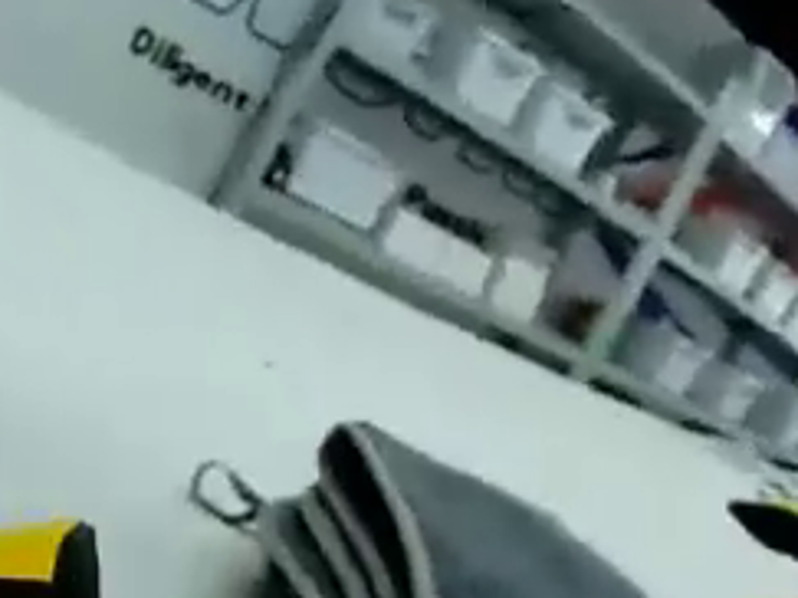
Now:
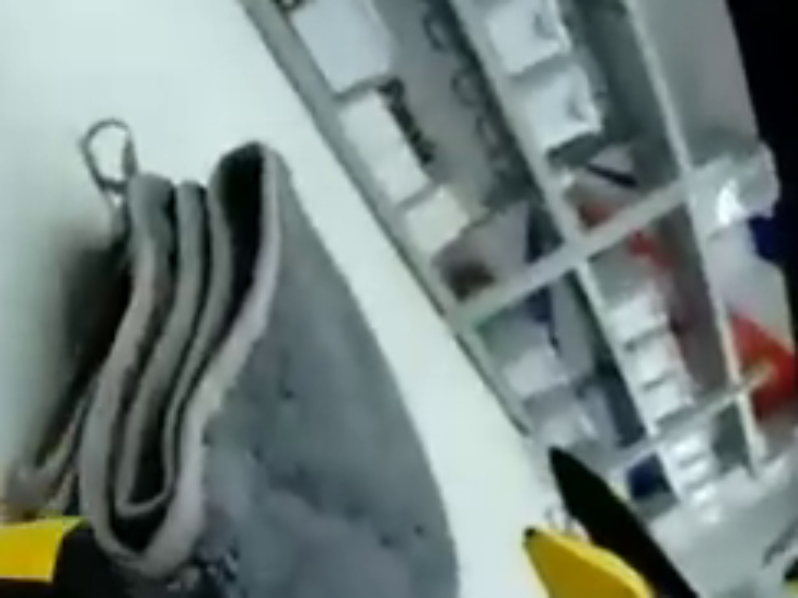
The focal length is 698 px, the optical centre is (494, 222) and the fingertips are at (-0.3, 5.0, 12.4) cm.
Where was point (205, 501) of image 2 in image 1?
out of view
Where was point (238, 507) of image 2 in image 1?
out of view
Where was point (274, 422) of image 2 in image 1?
out of view
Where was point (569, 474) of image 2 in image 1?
[754, 519]
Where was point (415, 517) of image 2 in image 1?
out of view
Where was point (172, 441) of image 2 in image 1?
out of view
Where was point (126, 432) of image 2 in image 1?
out of view
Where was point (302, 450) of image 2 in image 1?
out of view
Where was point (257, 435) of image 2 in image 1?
out of view
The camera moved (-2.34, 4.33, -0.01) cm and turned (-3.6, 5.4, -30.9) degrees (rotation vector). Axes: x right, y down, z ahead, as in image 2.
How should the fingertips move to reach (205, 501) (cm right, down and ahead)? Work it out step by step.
Same point in image 1: out of view, so can't triangulate
Depth ≈ 13.0 cm
Right of the camera ≈ -6.1 cm
Down from the camera ≈ 5.9 cm
Offset = (right, down, depth) - fingertips = (-6.1, 5.9, 13.0) - (-0.3, 5.0, 12.4) = (-5.8, 0.9, 0.6) cm
Between the fingers? no
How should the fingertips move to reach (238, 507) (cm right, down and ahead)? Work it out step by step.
Same point in image 1: out of view, so can't triangulate
Depth ≈ 14.3 cm
Right of the camera ≈ -5.9 cm
Down from the camera ≈ 6.5 cm
Offset = (right, down, depth) - fingertips = (-5.9, 6.5, 14.3) - (-0.3, 5.0, 12.4) = (-5.6, 1.5, 1.9) cm
Between the fingers? no
